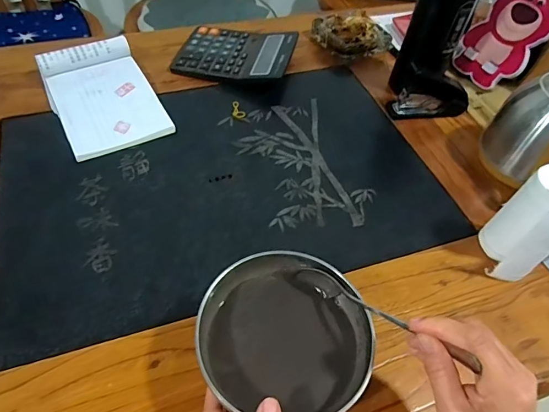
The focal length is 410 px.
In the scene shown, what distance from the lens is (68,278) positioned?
46.6cm

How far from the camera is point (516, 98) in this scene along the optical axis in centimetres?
58.2

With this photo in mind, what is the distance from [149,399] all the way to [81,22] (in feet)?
3.939

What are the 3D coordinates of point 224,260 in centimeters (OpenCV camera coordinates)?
(-6.2, 6.6, 49.6)

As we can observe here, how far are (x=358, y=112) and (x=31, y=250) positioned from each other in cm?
54.3

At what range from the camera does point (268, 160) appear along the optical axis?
2.041 ft

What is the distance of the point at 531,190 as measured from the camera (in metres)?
0.456

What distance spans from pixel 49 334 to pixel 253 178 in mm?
323

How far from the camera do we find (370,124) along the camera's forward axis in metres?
0.694

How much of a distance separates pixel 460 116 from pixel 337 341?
49.3 cm

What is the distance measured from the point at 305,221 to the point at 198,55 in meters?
0.390

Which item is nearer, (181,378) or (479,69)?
(181,378)

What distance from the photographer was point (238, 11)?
1281mm

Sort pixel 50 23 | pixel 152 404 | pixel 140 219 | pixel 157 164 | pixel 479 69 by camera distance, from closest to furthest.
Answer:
pixel 152 404 → pixel 140 219 → pixel 157 164 → pixel 479 69 → pixel 50 23

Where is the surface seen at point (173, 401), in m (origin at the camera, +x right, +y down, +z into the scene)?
(-0.099, 0.192, 0.395)

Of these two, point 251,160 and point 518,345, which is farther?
point 251,160

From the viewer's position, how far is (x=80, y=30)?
3.924 feet

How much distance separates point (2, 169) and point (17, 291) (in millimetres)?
202

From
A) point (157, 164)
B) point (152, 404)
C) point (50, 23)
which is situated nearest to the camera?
point (152, 404)

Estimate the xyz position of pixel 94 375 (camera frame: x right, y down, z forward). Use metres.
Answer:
(-0.182, 0.171, 0.402)

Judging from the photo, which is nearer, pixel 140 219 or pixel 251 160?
pixel 140 219

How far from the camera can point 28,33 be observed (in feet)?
3.816

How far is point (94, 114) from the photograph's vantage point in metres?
0.628
